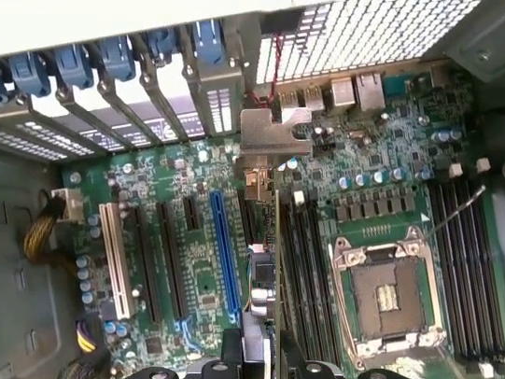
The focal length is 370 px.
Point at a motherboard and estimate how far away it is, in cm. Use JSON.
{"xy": [375, 297], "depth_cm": 27.6}
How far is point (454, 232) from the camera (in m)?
0.272
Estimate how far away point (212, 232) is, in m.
0.281
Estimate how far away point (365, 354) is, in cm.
27.2
